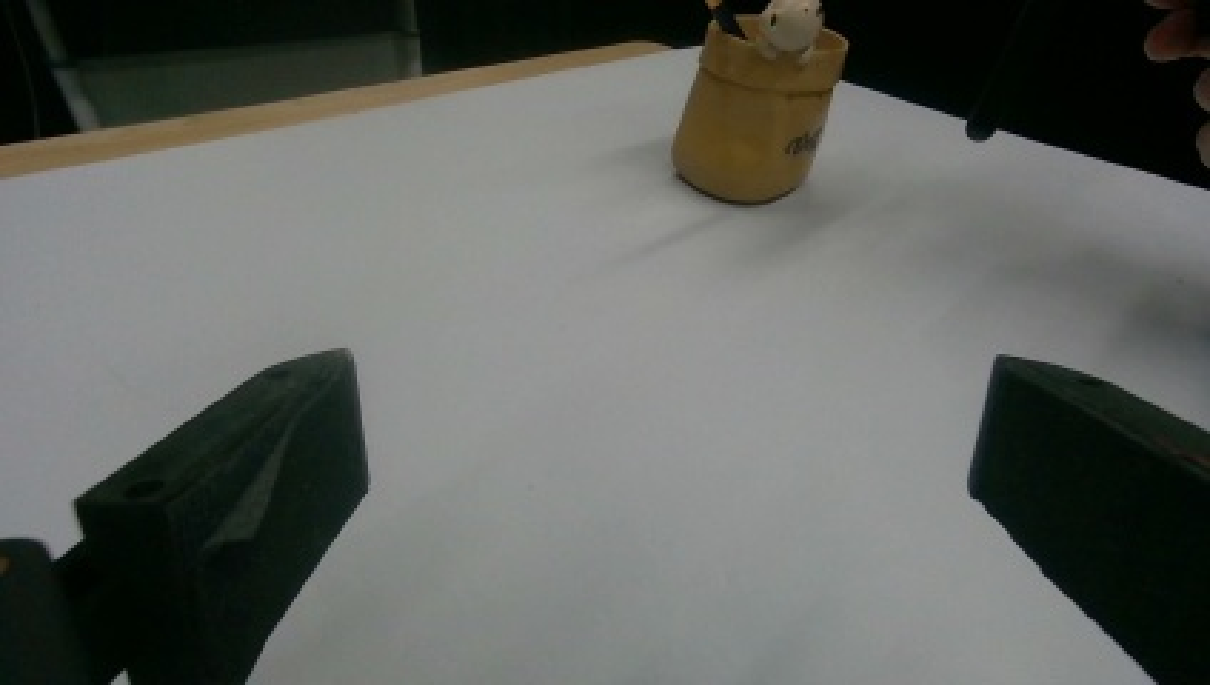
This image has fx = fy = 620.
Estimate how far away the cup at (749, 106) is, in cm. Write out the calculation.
Physical span: about 7.1 cm
Edge pixels: (692, 89), (823, 129)
Span in the image = sqrt((823 - 692)^2 + (129 - 89)^2) = 137 px
Depth = focal length * physical span / span in the image = 620 * 7.1 / 137 = 32.1 cm
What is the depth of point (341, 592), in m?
0.150
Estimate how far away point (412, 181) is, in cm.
32.2
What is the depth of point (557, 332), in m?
0.237
